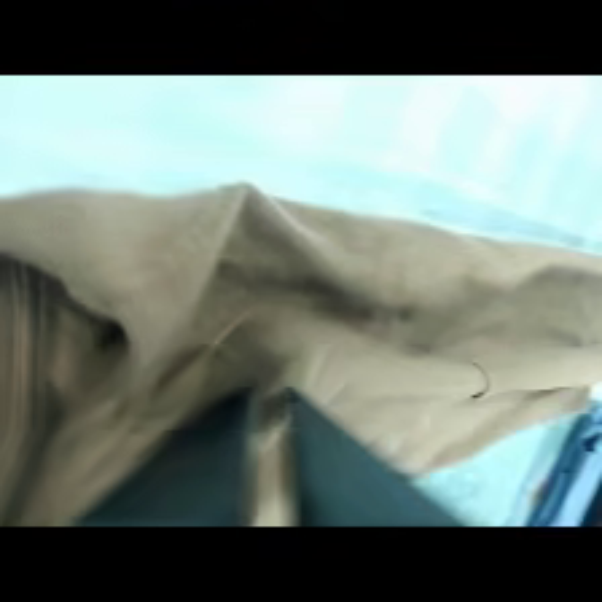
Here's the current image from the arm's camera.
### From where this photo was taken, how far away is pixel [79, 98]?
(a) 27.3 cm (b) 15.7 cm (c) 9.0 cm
(b) 15.7 cm

